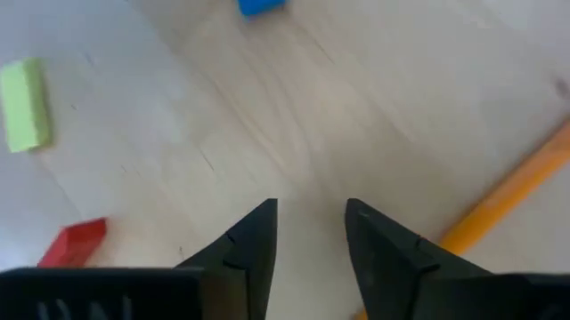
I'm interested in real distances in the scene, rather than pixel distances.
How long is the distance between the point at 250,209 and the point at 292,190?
0.065 ft

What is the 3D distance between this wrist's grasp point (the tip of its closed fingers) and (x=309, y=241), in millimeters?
13

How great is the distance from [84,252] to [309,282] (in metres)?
0.110

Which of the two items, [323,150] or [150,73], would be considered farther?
[150,73]

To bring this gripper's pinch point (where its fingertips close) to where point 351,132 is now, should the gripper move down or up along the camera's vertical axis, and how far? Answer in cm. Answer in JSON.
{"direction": "up", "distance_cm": 3.0}

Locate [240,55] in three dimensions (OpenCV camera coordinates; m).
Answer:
(-0.020, -0.045, 0.121)

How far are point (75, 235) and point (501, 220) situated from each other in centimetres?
17.4

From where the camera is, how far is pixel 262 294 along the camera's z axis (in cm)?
7.7

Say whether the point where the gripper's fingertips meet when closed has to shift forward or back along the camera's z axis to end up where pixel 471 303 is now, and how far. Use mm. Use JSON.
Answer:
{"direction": "back", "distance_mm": 66}

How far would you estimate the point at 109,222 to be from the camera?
141 mm

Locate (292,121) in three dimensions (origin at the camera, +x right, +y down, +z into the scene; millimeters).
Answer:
(2, -17, 116)

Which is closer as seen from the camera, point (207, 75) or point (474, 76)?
point (474, 76)

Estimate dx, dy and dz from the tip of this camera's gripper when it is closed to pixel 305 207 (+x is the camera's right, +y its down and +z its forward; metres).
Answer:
(-0.003, -0.001, 0.005)

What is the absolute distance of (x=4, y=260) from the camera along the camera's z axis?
162mm

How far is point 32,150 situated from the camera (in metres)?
0.154

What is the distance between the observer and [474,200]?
0.325 feet

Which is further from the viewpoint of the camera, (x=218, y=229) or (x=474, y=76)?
(x=218, y=229)

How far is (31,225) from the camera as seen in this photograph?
0.510 feet

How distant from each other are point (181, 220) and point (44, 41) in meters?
0.122

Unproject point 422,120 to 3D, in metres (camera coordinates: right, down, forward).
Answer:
(0.048, -0.015, 0.103)

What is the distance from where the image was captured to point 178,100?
129 mm

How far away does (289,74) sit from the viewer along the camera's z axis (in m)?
0.115

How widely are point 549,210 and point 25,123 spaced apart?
23.0cm

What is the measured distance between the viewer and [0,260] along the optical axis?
162 millimetres

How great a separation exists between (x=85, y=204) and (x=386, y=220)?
5.70 inches
